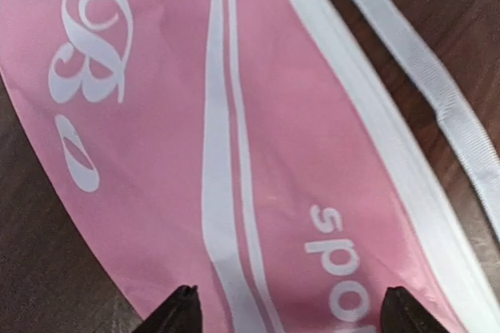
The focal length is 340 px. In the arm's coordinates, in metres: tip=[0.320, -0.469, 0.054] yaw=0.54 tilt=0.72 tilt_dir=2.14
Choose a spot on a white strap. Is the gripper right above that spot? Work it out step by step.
White strap: at (458, 123)
Going straight down, the gripper lands at: (293, 288)
Error right in the picture ≈ 0.076 m
Error up in the picture ≈ 0.069 m
Picture right, in the arm's axes = (cos(yaw), sin(yaw)) = (cos(0.54), sin(0.54)) = (0.858, 0.514)
Picture up, in the arm's axes = (-sin(yaw), cos(yaw)) = (-0.514, 0.858)
Move = error right · picture right + error up · picture up = 0.076 · (0.858, 0.514) + 0.069 · (-0.514, 0.858) = (0.030, 0.098) m
Goal = tip + move = (0.320, -0.469) + (0.030, 0.098) = (0.350, -0.371) m
Length of the move = √(0.030² + 0.098²) = 0.102 m
Lined up (within 0.02 m)? 0.102 ≥ 0.02, so no
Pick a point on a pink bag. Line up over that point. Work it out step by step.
Pink bag: at (226, 150)
Going straight down, the gripper lands at: (293, 288)
Error right in the picture ≈ -0.028 m
Error up in the picture ≈ 0.056 m
Picture right, in the arm's axes = (cos(yaw), sin(yaw)) = (cos(0.54), sin(0.54)) = (0.858, 0.514)
Picture up, in the arm's axes = (-sin(yaw), cos(yaw)) = (-0.514, 0.858)
Move = error right · picture right + error up · picture up = -0.028 · (0.858, 0.514) + 0.056 · (-0.514, 0.858) = (-0.053, 0.034) m
Goal = tip + move = (0.320, -0.469) + (-0.053, 0.034) = (0.267, -0.435) m
Length of the move = √((-0.053)² + 0.034²) = 0.063 m
Already lined up (within 0.02 m)? 0.063 ≥ 0.02, so no
